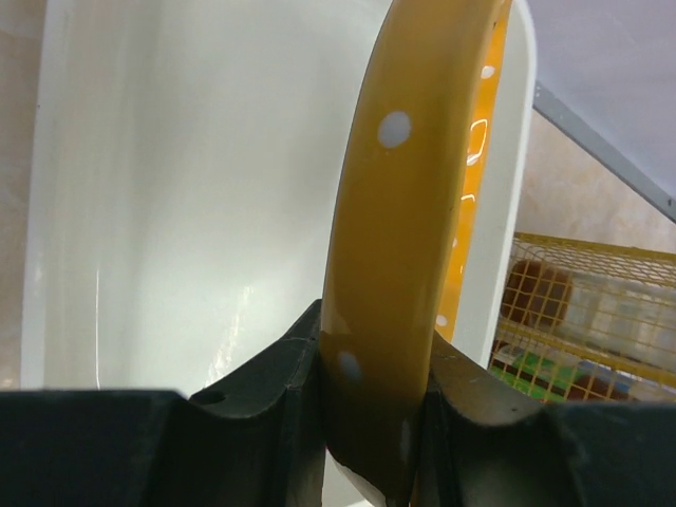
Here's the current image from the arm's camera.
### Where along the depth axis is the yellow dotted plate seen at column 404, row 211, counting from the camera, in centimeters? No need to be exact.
8 centimeters.

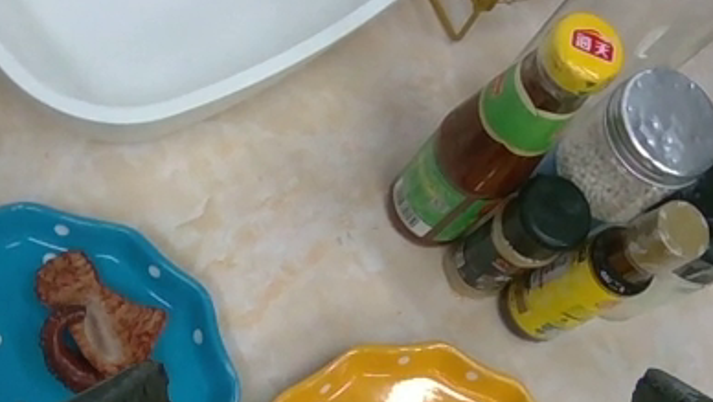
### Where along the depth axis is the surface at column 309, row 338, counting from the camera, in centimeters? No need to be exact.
44 centimeters.

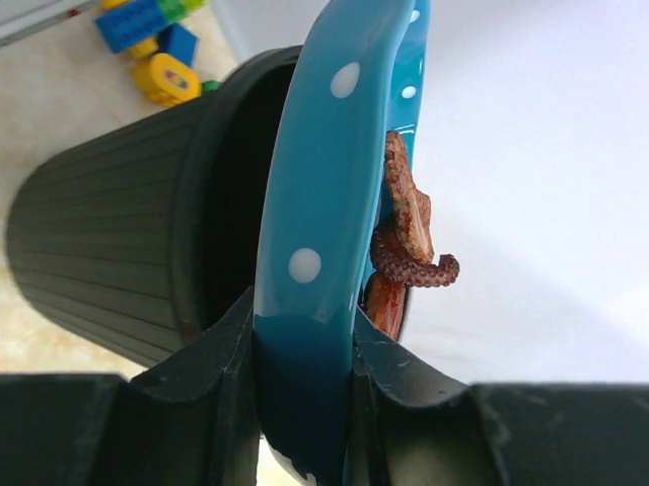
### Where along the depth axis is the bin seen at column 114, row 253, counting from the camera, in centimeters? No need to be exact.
22 centimeters.

